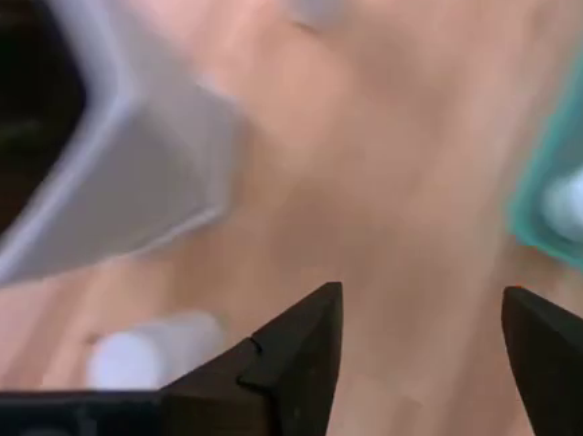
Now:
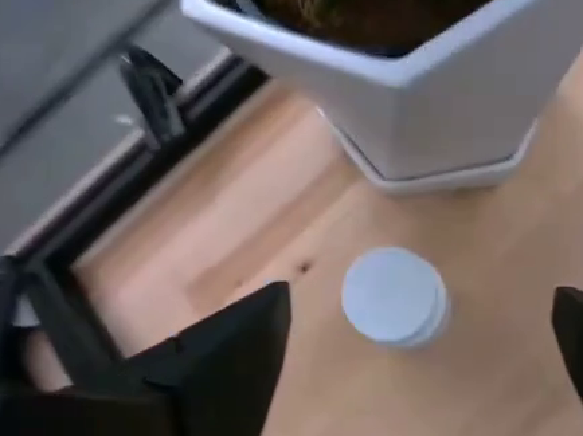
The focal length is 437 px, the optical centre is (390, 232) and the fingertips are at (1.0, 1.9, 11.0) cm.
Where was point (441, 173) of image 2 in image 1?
[160, 235]
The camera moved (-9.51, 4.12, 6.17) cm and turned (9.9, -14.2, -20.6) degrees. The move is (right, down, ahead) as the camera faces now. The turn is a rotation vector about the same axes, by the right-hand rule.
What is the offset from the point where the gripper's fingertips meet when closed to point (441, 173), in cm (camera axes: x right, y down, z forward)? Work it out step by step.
Same point in image 1: (160, 235)
Lens distortion: small
With the camera's turn undone = (160, 235) rotated by (-9.9, 14.2, 20.6) degrees = (282, 250)
Shift in x = 282 − 441 = -159 px
Pixels from centre = 282 − 390 = -108 px
Depth = (focal length × move right − pixels from centre × move ahead) / shift = (437 × (-9.51) − (-108) × 6.17) / (-159) = (-4155.87 − (-666.36)) / (-159) = -3489.51 / (-159) = 21.9 cm
Right of the camera = (x − centre x) × depth / focal length = (441 − 390) × 21.9 / 437 = 2.6 cm
Down from the camera = (y − centre y) × depth / focal length = (173 − 232) × 21.9 / 437 = -3.0 cm
From the fingertips = (right, down, depth) − fingertips = (2.6, -3.0, 21.9) − (1.0, 1.9, 11.0) = (1.6, -4.9, 10.9) cm
Between the fingers? no
